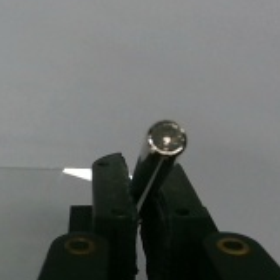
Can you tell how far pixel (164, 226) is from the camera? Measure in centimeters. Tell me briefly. The estimated depth of pixel (164, 226) from the camera is 8.0 centimeters.
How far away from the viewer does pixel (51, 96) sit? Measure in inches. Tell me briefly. The range from the camera to pixel (51, 96) is 6.6 inches.
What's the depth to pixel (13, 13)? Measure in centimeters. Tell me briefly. The camera sees pixel (13, 13) at a depth of 18.4 centimeters.
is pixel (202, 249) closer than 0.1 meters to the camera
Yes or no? Yes
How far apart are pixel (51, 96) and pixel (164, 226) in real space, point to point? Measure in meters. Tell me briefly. Taking depth into account, pixel (51, 96) and pixel (164, 226) are 0.106 meters apart.
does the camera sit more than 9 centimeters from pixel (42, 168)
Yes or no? Yes
